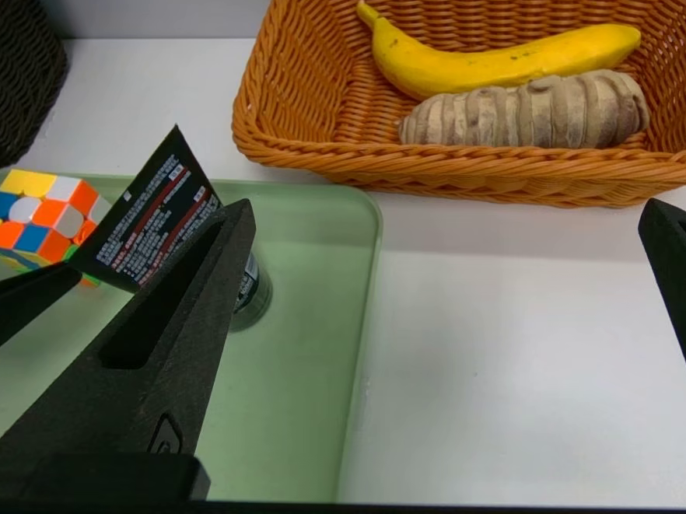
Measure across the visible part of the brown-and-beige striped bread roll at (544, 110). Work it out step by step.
Actual span ≈ 14.2 cm
Edges: (408, 116), (646, 107)
Span in the image = √((646 − 408)² + (116 − 107)²) = 238 px
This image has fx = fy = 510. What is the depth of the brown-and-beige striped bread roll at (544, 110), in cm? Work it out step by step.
Distance = focal length × actual span ÷ span in the image = 510 × 14.2 ÷ 238 = 30.4 cm
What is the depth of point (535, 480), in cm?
26.9
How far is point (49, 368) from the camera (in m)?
0.323
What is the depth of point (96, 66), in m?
0.466
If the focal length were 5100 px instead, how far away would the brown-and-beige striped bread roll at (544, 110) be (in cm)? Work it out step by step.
Distance = focal length × actual span ÷ span in the image = 5100 × 14.2 ÷ 238 = 304.3 cm
